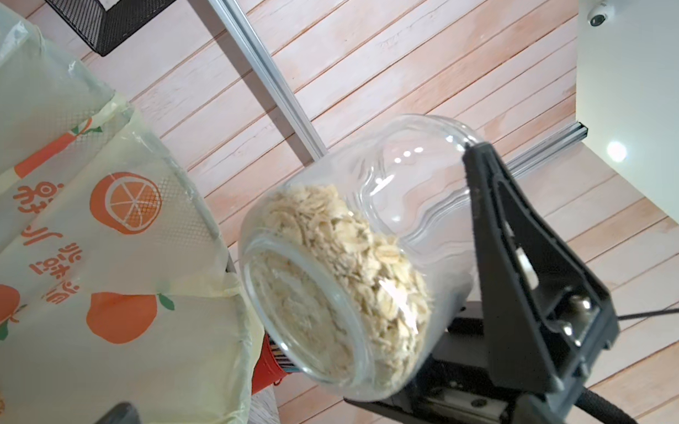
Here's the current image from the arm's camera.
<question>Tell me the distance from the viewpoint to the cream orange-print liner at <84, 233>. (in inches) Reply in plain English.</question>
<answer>11.2 in or so.</answer>
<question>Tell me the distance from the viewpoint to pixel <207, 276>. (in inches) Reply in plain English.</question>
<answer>11.3 in or so.</answer>
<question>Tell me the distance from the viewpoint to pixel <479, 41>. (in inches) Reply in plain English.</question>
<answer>27.2 in or so.</answer>
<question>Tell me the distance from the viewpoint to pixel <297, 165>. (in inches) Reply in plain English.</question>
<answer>28.0 in or so.</answer>
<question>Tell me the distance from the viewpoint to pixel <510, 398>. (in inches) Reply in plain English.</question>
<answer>5.3 in or so.</answer>
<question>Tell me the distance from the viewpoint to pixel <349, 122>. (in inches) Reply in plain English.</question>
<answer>27.3 in or so.</answer>
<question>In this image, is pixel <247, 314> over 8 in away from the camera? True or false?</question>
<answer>true</answer>
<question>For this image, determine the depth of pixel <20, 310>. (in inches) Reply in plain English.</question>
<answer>Estimated at 11.1 in.</answer>
